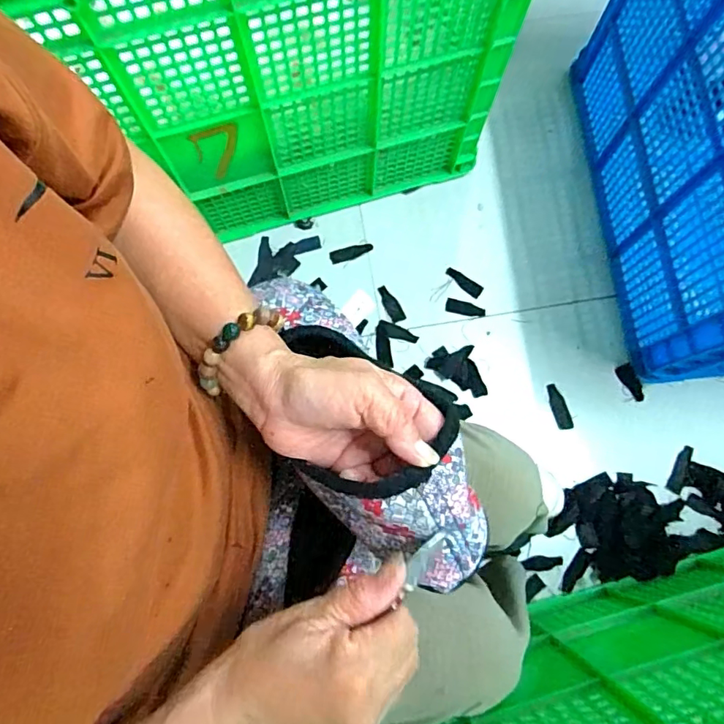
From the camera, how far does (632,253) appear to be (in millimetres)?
884

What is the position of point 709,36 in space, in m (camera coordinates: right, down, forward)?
(0.441, -0.412, 0.659)

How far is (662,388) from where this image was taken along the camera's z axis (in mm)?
905

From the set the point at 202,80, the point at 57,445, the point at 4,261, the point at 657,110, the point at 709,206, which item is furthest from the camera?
the point at 657,110

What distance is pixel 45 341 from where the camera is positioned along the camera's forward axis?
0.198 metres

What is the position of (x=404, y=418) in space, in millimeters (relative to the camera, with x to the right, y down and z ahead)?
(22, 30, 272)

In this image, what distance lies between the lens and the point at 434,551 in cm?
28.1

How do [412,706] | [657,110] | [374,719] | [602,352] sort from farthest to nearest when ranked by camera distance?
1. [602,352]
2. [657,110]
3. [412,706]
4. [374,719]

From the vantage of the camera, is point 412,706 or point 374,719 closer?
point 374,719

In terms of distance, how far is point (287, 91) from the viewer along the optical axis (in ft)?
2.150

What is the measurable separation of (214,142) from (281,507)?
53.4cm

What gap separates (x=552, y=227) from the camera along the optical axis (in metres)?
0.970

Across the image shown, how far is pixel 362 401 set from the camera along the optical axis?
0.265 metres

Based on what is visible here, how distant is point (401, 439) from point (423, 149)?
0.719 metres

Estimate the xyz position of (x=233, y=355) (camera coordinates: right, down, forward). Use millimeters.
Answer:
(-72, -4, 291)

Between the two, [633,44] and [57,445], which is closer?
[57,445]

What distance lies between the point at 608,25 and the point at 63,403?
1.042 meters

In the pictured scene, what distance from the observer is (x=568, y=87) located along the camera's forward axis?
0.980 m

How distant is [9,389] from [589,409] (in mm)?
886

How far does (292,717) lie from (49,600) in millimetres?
126

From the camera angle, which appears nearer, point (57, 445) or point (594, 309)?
point (57, 445)

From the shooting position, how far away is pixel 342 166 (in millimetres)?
841

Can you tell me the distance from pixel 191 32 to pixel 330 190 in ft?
1.267
